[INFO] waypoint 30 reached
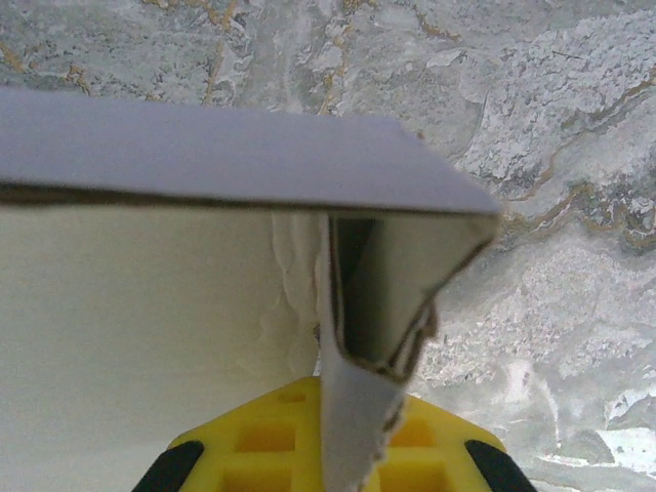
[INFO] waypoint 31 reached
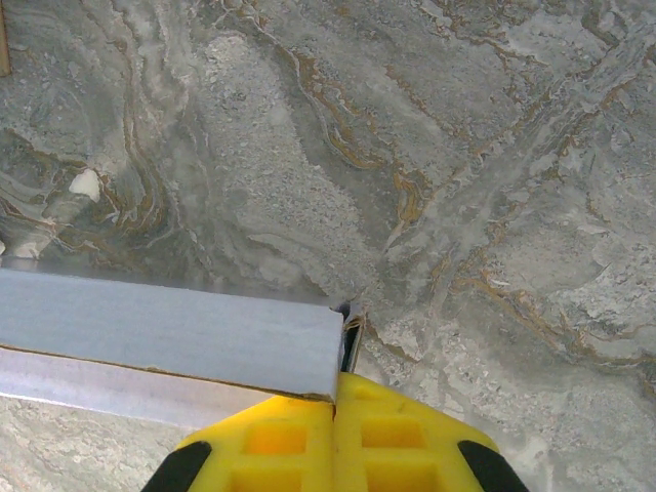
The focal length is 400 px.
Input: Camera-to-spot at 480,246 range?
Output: 0.225 metres
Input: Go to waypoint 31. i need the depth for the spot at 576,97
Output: 0.225 metres
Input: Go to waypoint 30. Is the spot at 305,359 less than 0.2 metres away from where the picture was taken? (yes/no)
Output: Yes
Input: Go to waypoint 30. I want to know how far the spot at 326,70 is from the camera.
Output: 0.133 metres
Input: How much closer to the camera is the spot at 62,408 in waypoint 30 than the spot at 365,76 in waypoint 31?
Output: 0.116 metres
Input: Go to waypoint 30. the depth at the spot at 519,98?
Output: 0.151 metres
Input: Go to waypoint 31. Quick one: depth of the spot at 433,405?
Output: 0.222 metres
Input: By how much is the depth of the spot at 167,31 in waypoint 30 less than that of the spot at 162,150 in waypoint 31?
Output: 0.124 metres
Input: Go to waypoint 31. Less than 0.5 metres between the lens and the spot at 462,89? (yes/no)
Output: Yes
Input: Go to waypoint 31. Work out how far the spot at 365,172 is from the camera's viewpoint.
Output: 0.233 metres
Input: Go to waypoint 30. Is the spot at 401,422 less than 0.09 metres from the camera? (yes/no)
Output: Yes
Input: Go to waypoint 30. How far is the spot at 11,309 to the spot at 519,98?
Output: 0.183 metres
